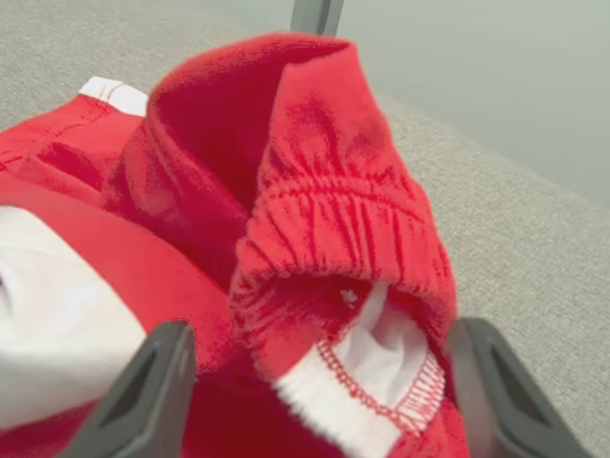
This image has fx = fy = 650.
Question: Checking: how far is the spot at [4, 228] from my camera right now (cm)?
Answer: ~13.8 centimetres

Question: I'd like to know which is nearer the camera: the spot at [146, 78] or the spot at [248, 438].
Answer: the spot at [248, 438]

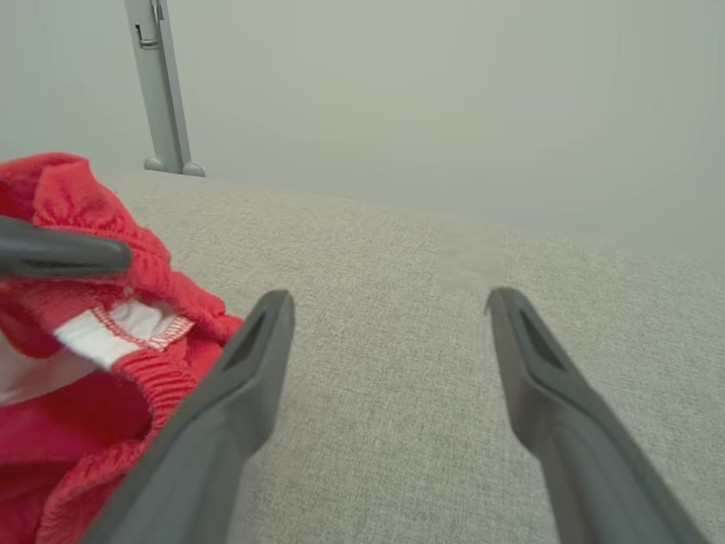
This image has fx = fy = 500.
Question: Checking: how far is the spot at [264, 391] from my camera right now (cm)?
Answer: ~8.3 centimetres

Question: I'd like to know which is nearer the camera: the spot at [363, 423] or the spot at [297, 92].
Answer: the spot at [363, 423]

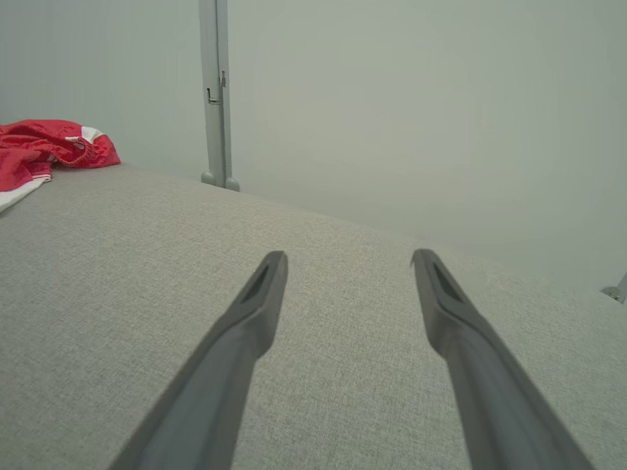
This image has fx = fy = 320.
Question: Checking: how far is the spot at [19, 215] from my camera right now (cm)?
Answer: ~36.3 centimetres

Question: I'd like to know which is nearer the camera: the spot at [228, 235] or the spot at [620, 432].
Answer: the spot at [620, 432]

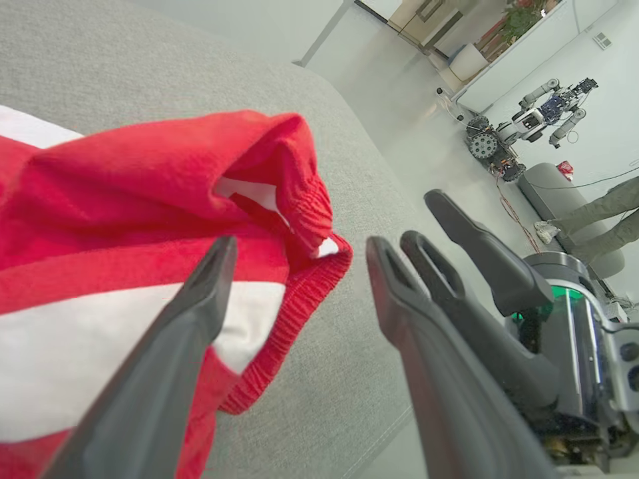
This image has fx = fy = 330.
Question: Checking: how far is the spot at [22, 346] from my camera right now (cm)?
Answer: ~8.0 centimetres

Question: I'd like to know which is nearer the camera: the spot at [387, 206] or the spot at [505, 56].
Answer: the spot at [387, 206]

